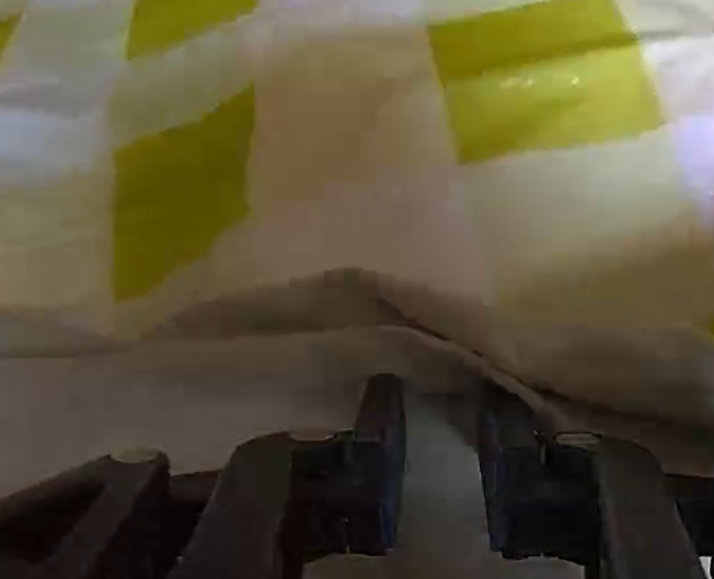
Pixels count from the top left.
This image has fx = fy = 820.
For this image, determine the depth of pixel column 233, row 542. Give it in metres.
0.074m
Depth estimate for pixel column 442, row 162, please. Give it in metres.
0.204m
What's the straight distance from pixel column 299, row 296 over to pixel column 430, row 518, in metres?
0.068m
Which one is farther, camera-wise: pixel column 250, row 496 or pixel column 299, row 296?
pixel column 299, row 296
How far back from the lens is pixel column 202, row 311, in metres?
0.200m
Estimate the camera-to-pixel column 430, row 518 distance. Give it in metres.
0.136m
